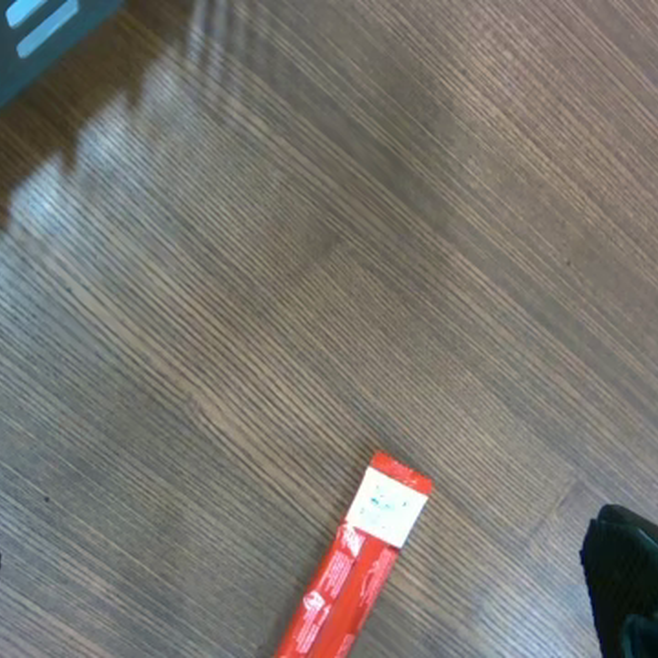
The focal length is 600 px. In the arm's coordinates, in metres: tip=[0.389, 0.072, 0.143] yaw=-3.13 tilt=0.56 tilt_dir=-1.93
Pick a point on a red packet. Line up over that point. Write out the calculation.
Red packet: pixel (392, 496)
Spot straight below the gripper: (208, 433)
Gap right in the picture ≈ 0.078 m
Gap up in the picture ≈ -0.027 m
Picture right, in the arm's axes = (cos(yaw), sin(yaw)) = (cos(-3.13), sin(-3.13)) = (-1.000, -0.012)
Picture up, in the arm's axes = (-sin(yaw), cos(yaw)) = (0.012, -1.000)
Move = gap right × picture right + gap up × picture up = 0.078 × (-1.000, -0.012) + (-0.027) × (0.012, -1.000) = (-0.078, 0.026) m
Target = tip + move = (0.389, 0.072) + (-0.078, 0.026) = (0.311, 0.098) m
Length of the move = √((-0.078)² + 0.026²) = 0.082 m
Lined up to begin with (within 0.02 m)? 0.082 ≥ 0.02, so no
